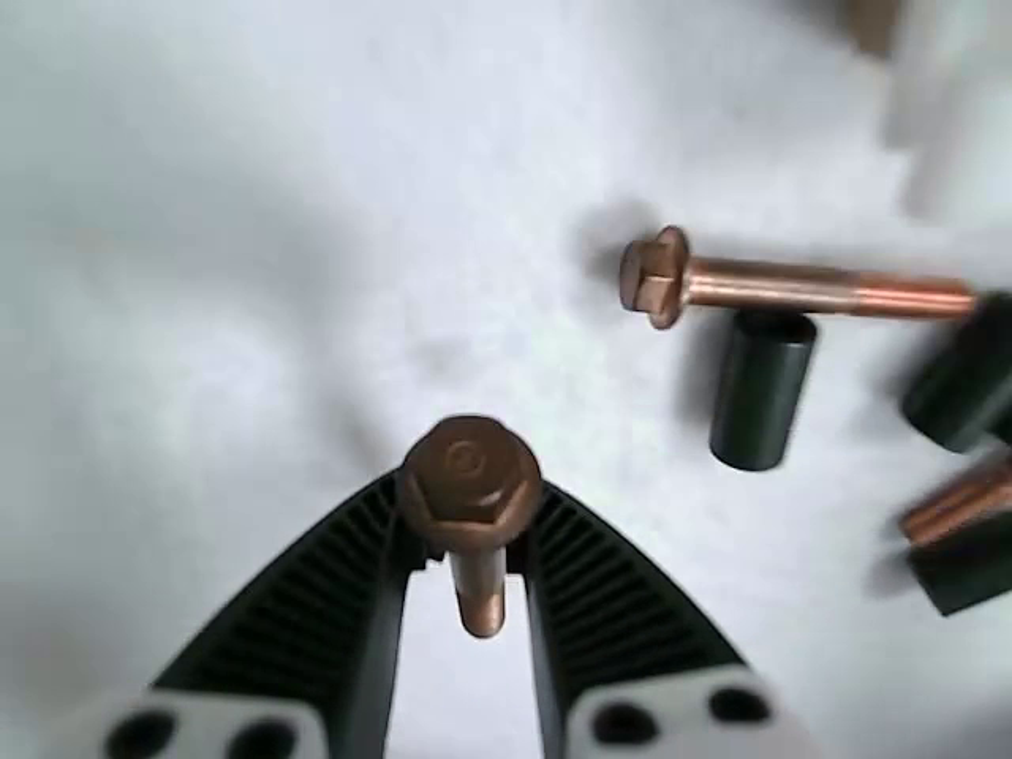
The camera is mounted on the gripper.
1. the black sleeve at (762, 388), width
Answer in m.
0.017 m
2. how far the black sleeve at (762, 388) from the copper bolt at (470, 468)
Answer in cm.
7.9 cm
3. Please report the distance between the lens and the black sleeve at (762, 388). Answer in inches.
6.1 in
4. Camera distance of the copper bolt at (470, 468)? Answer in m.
0.104 m
